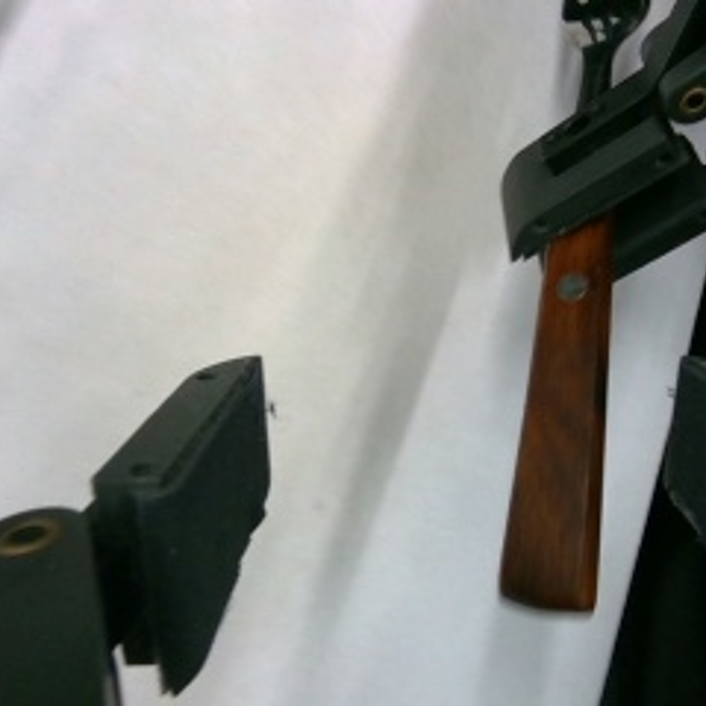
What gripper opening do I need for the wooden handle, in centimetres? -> That'd be about 1.4 centimetres.
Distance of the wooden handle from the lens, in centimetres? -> The wooden handle sits about 10.7 centimetres away.
